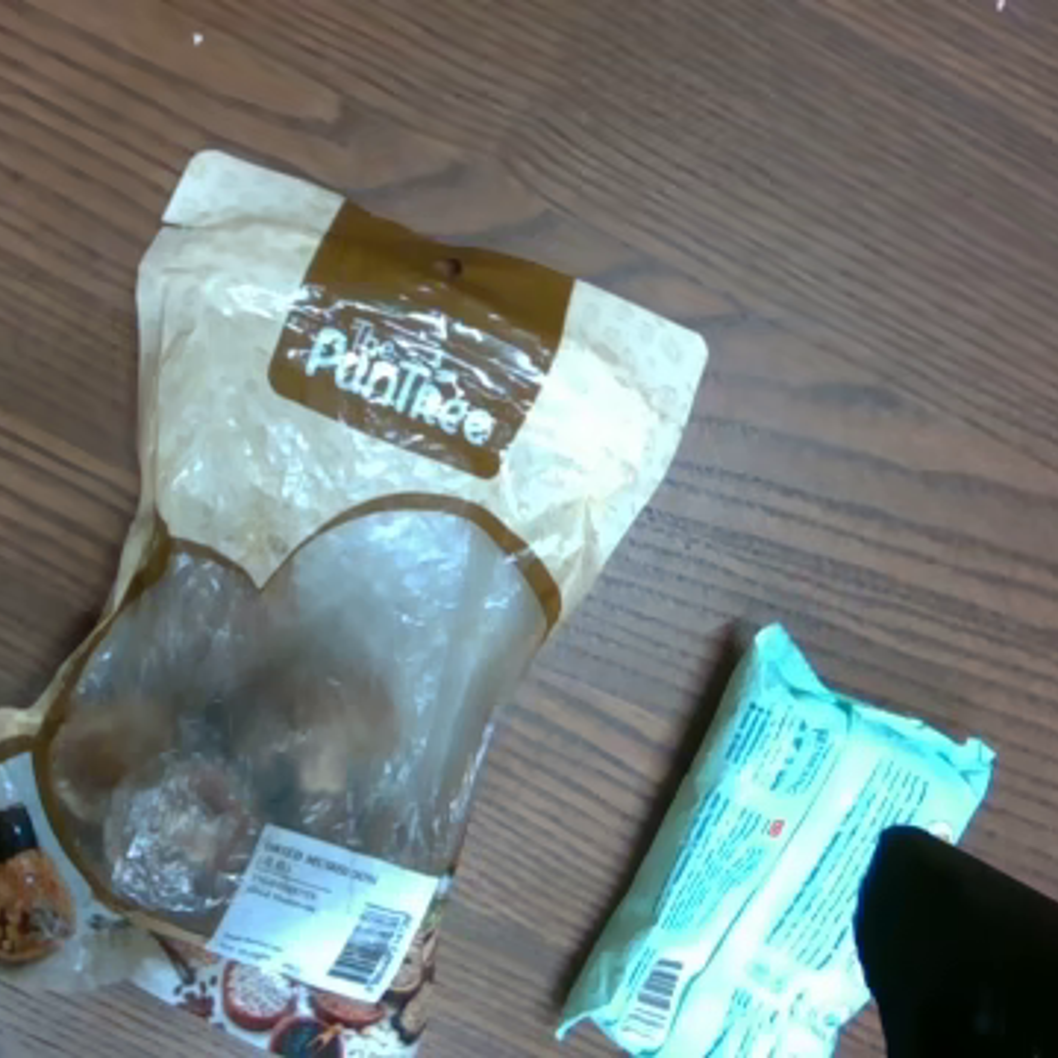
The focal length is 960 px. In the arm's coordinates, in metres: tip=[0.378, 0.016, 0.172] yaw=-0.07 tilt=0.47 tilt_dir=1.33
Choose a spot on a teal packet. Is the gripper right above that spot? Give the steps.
Teal packet: pixel (724, 974)
Spot straight below the gripper: (341, 669)
Gap right in the picture ≈ 0.106 m
Gap up in the picture ≈ -0.085 m
Picture right, in the arm's axes = (cos(yaw), sin(yaw)) = (cos(-0.07), sin(-0.07)) = (0.998, -0.070)
Picture up, in the arm's axes = (-sin(yaw), cos(yaw)) = (0.070, 0.998)
Move = gap right × picture right + gap up × picture up = 0.106 × (0.998, -0.070) + (-0.085) × (0.070, 0.998) = (0.100, -0.092) m
New position = tip + move = (0.378, 0.016) + (0.100, -0.092) = (0.478, -0.076) m
Distance to move = √(0.100² + (-0.092)²) = 0.136 m
Lined up (within 0.02 m)? 0.136 ≥ 0.02, so no
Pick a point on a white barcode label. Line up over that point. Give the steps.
White barcode label: pixel (324, 912)
Spot straight below the gripper: (341, 669)
Gap right in the picture ≈ -0.004 m
Gap up in the picture ≈ -0.059 m
Picture right, in the arm's axes = (cos(yaw), sin(yaw)) = (cos(-0.07), sin(-0.07)) = (0.998, -0.070)
Picture up, in the arm's axes = (-sin(yaw), cos(yaw)) = (0.070, 0.998)
Move = gap right × picture right + gap up × picture up = -0.004 × (0.998, -0.070) + (-0.059) × (0.070, 0.998) = (-0.008, -0.059) m
New position = tip + move = (0.378, 0.016) + (-0.008, -0.059) = (0.370, -0.043) m
Distance to move = √((-0.008)² + (-0.059)²) = 0.060 m
Already lined up (within 0.02 m)? 0.060 ≥ 0.02, so no
